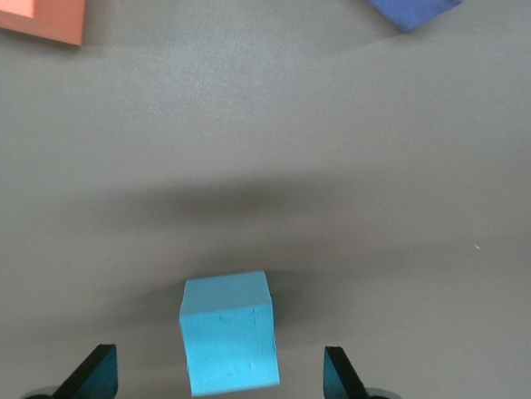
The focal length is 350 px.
In the direction the gripper is pointing, how far off is the blue block at (226, 308)?
2.3 inches more.
